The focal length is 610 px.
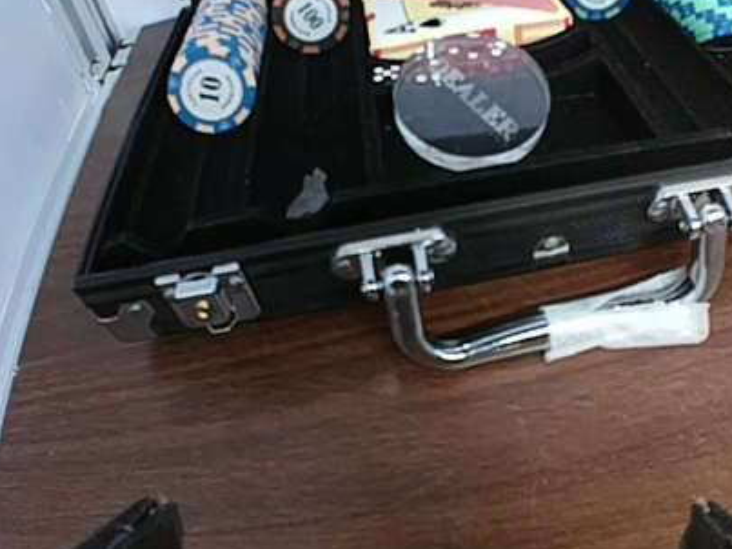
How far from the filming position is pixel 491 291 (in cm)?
20.0

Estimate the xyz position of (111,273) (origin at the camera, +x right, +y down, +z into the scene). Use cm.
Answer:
(-7.8, 0.1, 17.7)

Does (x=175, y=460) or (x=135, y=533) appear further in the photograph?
(x=175, y=460)

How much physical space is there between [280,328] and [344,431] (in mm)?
46

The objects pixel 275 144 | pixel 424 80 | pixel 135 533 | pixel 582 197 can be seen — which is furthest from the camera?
pixel 275 144

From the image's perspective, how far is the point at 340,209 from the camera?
17.4cm

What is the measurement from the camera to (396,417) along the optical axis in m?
0.180

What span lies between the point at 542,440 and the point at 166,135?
0.190 metres

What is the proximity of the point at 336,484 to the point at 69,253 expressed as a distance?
0.162 m

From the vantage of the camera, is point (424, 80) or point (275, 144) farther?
point (275, 144)

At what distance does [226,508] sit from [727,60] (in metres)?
0.254

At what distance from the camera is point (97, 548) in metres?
0.080

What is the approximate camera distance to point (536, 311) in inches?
7.18

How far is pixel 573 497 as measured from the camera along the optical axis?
154 millimetres

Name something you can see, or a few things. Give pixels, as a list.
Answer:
- clear dealer button [469,102]
- open black case [494,166]

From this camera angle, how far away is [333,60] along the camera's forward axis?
28.7cm

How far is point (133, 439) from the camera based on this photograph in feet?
0.627

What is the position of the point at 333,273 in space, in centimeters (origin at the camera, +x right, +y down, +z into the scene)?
(-1.0, 0.0, 17.9)
